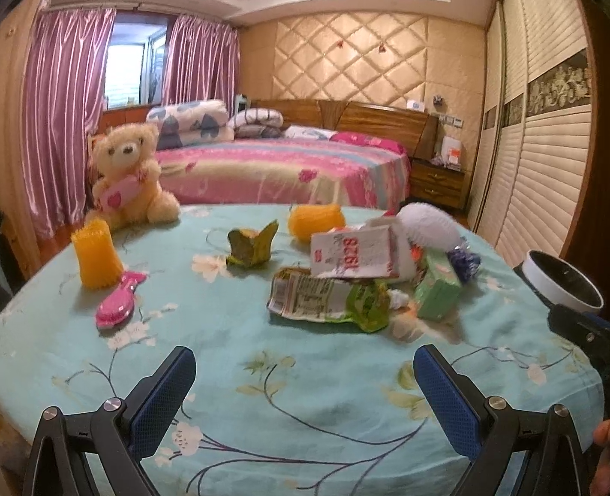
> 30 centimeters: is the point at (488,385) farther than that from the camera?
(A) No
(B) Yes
A
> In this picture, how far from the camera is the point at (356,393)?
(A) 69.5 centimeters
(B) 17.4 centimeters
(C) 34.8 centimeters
B
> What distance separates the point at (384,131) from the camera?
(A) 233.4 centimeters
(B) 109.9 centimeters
A
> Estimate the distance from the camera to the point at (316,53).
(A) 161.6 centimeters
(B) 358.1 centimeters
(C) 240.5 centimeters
C
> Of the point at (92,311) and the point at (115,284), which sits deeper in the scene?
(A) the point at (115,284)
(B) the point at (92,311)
A
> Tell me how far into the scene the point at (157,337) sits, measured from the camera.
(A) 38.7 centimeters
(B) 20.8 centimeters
B
